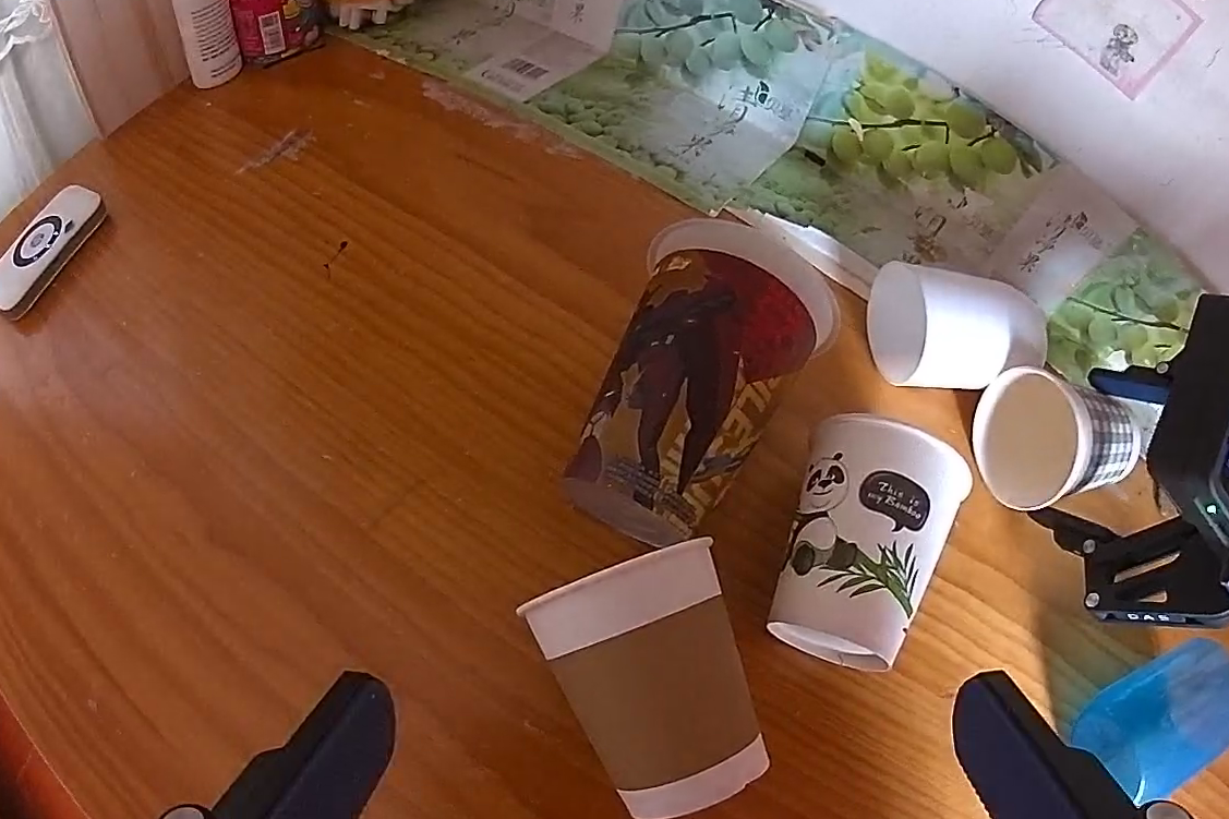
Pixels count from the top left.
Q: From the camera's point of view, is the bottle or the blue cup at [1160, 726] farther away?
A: The bottle.
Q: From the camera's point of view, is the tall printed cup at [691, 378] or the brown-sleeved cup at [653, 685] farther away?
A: The tall printed cup.
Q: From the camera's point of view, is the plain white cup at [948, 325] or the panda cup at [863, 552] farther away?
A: The plain white cup.
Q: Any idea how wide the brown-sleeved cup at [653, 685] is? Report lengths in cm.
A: 5.7cm.
